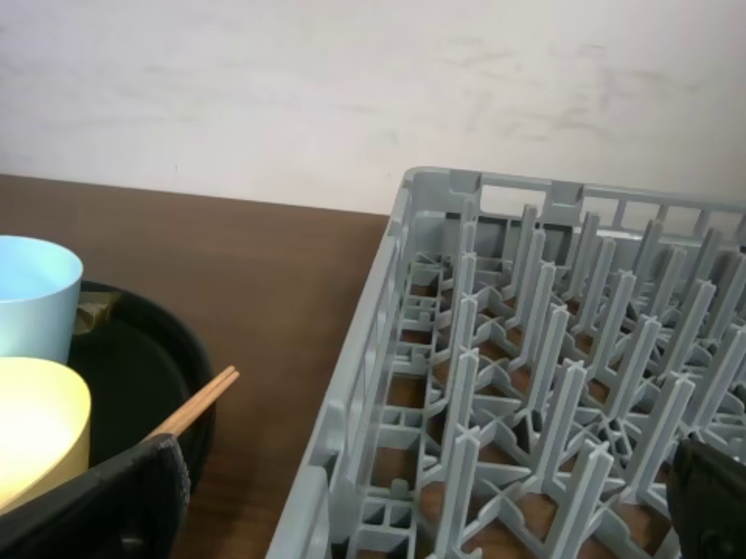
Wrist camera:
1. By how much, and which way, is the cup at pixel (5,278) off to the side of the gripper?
About 257 mm to the left, I think.
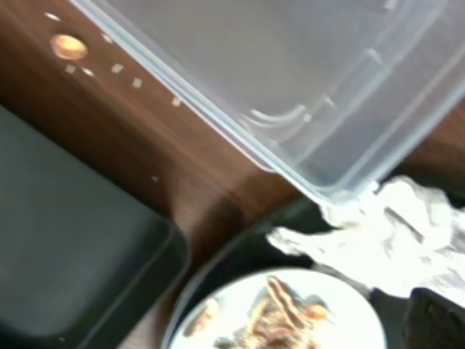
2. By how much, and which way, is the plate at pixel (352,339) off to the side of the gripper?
About 133 mm to the right, I think.
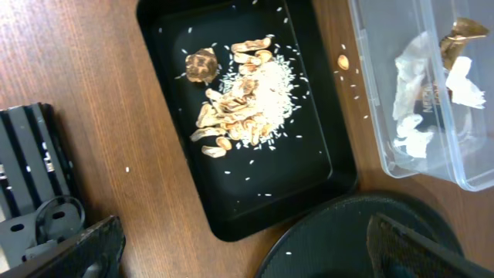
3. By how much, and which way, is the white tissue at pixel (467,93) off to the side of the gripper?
About 311 mm to the right, I think.
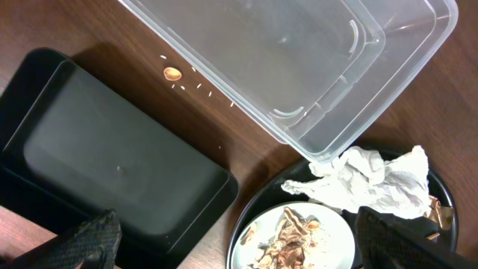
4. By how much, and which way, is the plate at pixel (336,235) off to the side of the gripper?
About 146 mm to the right, I think.
